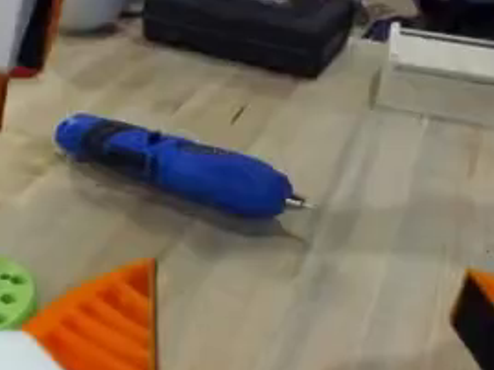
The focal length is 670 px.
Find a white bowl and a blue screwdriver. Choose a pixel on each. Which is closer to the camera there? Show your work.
White bowl: pixel (94, 2), depth ≈ 81.4 cm
Blue screwdriver: pixel (218, 177), depth ≈ 50.8 cm
Compare the depths: 50.8 < 81.4
Closer: blue screwdriver
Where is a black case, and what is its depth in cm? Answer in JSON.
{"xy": [258, 26], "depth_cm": 76.8}
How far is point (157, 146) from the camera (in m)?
0.54
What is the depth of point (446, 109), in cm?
71.2
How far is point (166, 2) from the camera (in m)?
0.81
